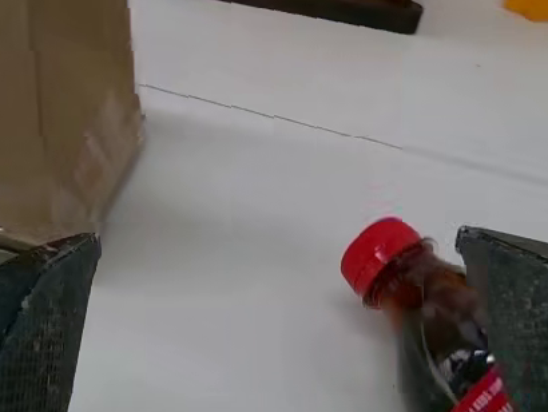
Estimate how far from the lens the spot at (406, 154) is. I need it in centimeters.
Estimated at 28.5cm.

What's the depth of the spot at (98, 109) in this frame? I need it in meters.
Roughly 0.199m from the viewpoint.

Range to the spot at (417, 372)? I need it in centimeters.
Estimated at 15.8cm.

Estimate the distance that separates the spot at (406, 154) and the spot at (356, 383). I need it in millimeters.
My estimate is 146mm.

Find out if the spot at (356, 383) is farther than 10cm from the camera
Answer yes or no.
yes

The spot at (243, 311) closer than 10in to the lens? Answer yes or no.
yes

